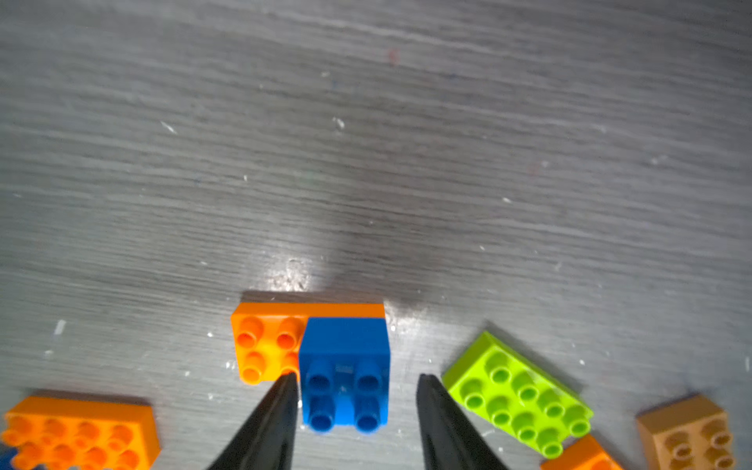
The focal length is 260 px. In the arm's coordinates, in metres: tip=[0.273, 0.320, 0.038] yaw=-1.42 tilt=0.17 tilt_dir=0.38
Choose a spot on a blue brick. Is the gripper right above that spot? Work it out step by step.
Blue brick: pixel (346, 366)
Where the gripper would land: (367, 386)
Offset right in the picture ≈ -0.006 m
Offset up in the picture ≈ 0.012 m
Picture right, in the arm's axes = (cos(yaw), sin(yaw)) = (cos(-1.42), sin(-1.42)) = (0.150, -0.989)
Picture up, in the arm's axes = (-sin(yaw), cos(yaw)) = (0.989, 0.150)
Move = offset right × picture right + offset up × picture up = -0.006 × (0.150, -0.989) + 0.012 × (0.989, 0.150) = (0.011, 0.008) m
Target = tip + move = (0.273, 0.320) + (0.011, 0.008) = (0.284, 0.328) m
Length of the move = √(0.011² + 0.008²) = 0.014 m
Lined up (within 0.02 m)? 0.014 < 0.02, so yes
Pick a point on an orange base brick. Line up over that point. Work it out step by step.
Orange base brick: pixel (264, 346)
Where the gripper would land: (367, 386)
Offset right in the picture ≈ -0.043 m
Offset up in the picture ≈ 0.003 m
Picture right, in the arm's axes = (cos(yaw), sin(yaw)) = (cos(-1.42), sin(-1.42)) = (0.150, -0.989)
Picture up, in the arm's axes = (-sin(yaw), cos(yaw)) = (0.989, 0.150)
Move = offset right × picture right + offset up × picture up = -0.043 × (0.150, -0.989) + 0.003 × (0.989, 0.150) = (-0.003, 0.043) m
Target = tip + move = (0.273, 0.320) + (-0.003, 0.043) = (0.270, 0.363) m
Length of the move = √((-0.003)² + 0.043²) = 0.043 m
Lined up before moving (within 0.02 m)? 0.043 ≥ 0.02, so no
